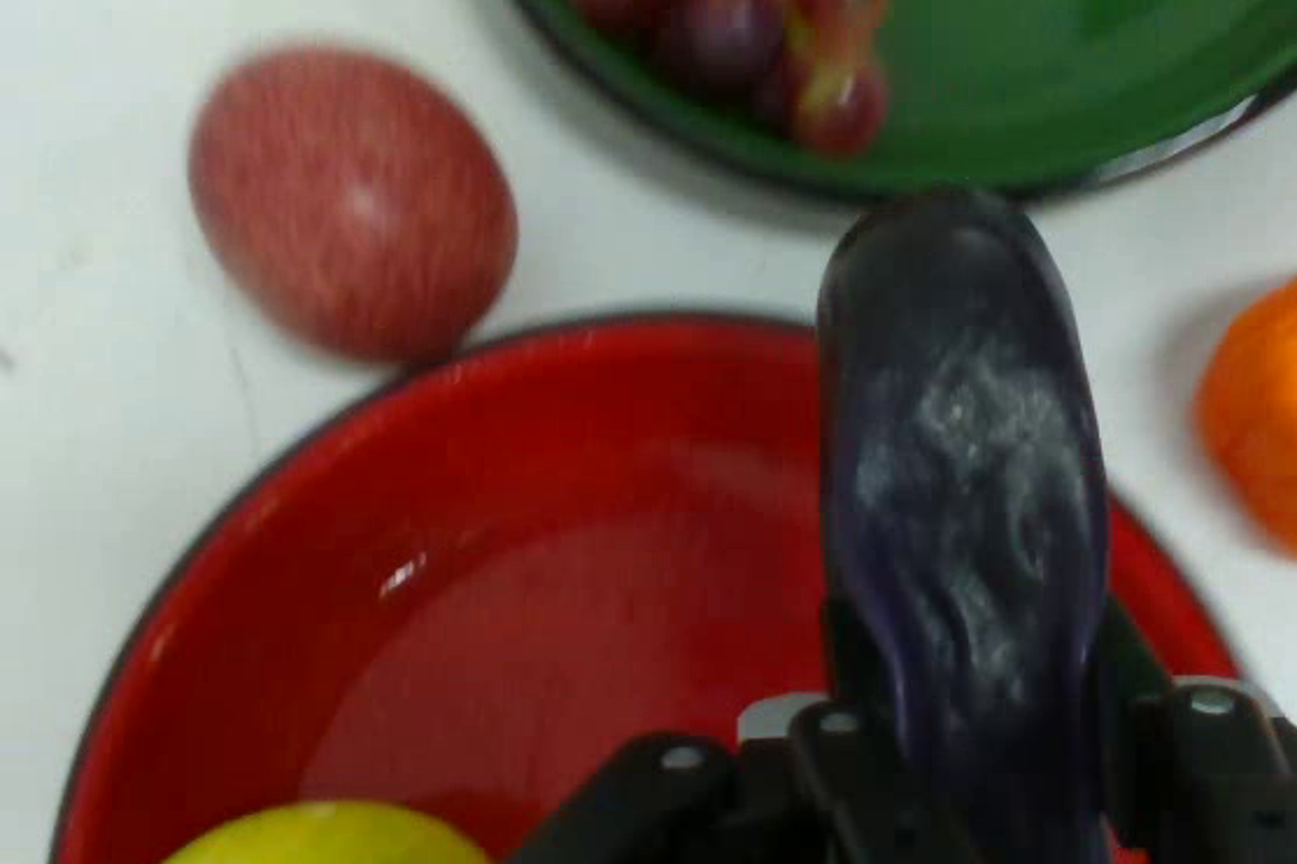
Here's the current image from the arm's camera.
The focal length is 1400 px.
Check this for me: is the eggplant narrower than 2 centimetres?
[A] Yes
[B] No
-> [B] No
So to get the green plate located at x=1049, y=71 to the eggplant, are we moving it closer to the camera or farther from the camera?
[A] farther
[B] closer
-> [B] closer
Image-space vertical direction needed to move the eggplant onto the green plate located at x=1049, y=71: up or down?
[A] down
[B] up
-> [B] up
